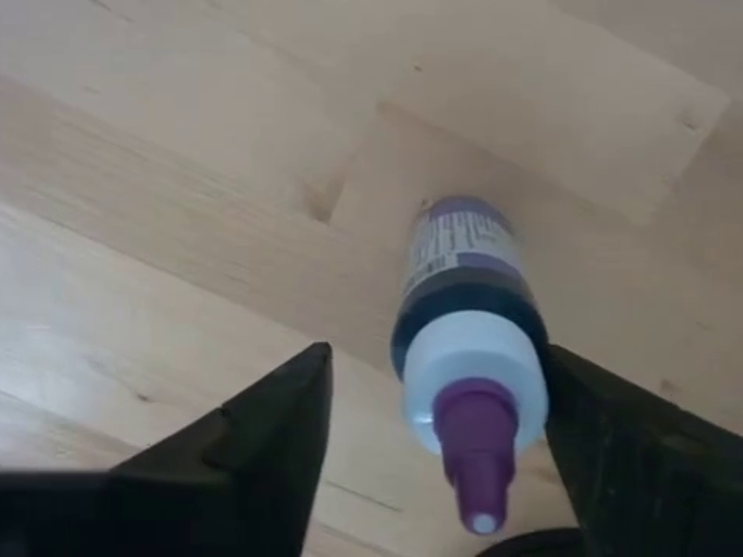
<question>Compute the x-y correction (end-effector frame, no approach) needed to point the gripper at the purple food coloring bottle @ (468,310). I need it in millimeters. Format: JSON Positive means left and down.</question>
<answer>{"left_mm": -3, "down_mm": -16}</answer>
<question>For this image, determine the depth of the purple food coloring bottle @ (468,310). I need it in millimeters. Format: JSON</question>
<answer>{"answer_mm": 99}</answer>
